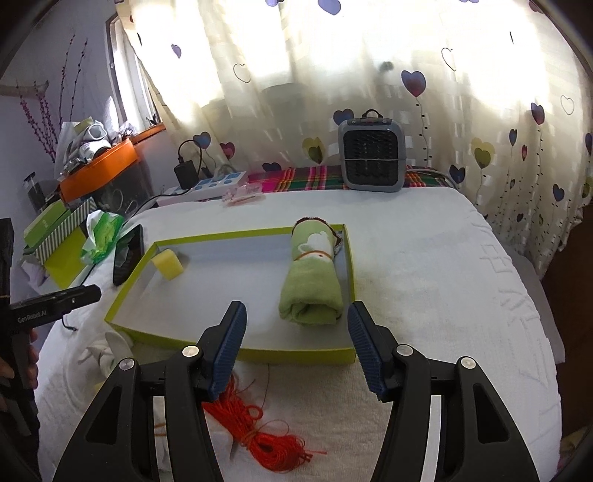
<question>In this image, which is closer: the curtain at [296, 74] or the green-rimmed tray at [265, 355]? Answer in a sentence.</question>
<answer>Pretty sure it's the green-rimmed tray.</answer>
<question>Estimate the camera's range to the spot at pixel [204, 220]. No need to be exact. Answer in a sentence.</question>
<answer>I'd estimate 393 mm.</answer>
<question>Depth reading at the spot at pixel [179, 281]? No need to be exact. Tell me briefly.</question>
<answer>269 mm or so.</answer>
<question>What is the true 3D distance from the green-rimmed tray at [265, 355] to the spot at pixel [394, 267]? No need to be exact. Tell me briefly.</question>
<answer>About 165 mm apart.</answer>
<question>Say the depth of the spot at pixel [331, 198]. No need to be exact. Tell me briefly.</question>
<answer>Approximately 384 mm.</answer>
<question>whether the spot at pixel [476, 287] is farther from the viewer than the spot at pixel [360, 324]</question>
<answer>Yes.</answer>
